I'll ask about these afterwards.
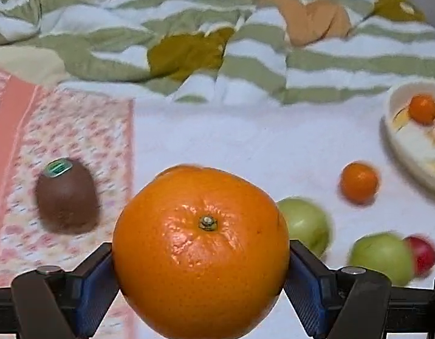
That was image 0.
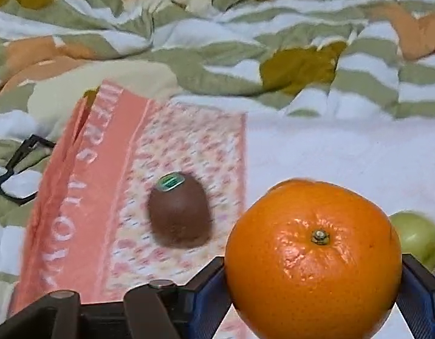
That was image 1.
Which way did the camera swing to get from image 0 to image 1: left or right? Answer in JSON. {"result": "left"}
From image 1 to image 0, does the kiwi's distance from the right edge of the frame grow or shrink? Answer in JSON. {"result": "grow"}
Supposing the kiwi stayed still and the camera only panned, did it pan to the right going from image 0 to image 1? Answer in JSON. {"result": "no"}
